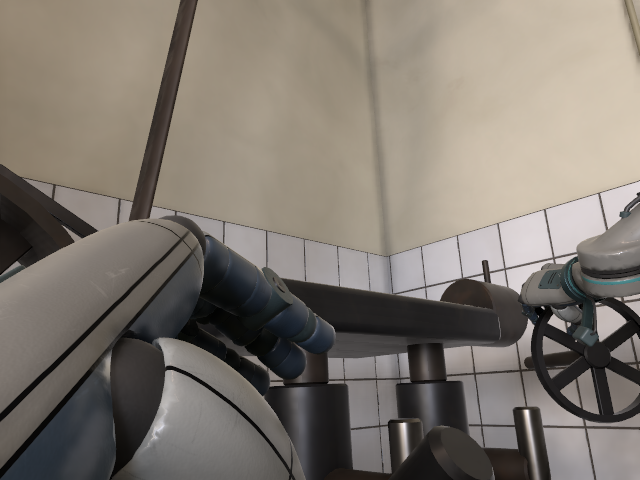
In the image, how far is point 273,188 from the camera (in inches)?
63.17

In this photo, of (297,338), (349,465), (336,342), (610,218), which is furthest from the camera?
(610,218)

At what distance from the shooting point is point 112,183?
1.251 meters

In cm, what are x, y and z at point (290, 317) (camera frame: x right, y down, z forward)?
(-1.0, 2.6, 16.9)

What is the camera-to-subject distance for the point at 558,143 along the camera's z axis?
145.8 centimetres

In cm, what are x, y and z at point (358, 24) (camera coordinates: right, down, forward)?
(16.8, -94.3, 217.2)

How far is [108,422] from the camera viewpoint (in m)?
0.069

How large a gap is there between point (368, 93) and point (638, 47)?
3.317 ft

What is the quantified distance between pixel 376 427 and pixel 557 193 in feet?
3.035

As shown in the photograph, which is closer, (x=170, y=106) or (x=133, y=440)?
(x=133, y=440)

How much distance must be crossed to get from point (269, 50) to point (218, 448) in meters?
1.826

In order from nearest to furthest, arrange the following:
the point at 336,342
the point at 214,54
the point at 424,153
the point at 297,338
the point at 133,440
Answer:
the point at 133,440
the point at 297,338
the point at 336,342
the point at 214,54
the point at 424,153

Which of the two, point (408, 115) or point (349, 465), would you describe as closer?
point (349, 465)

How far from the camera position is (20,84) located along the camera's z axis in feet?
3.819

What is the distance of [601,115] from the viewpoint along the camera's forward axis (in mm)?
1379

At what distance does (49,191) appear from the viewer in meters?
1.141

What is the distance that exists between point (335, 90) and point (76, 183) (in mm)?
1091

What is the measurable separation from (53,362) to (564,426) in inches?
59.02

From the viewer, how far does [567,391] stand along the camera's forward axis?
132.0cm

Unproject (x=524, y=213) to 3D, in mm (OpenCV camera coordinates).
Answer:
(619, -80, 1502)

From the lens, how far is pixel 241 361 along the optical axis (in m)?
0.193

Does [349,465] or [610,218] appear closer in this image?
[349,465]

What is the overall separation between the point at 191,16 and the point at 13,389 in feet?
2.753
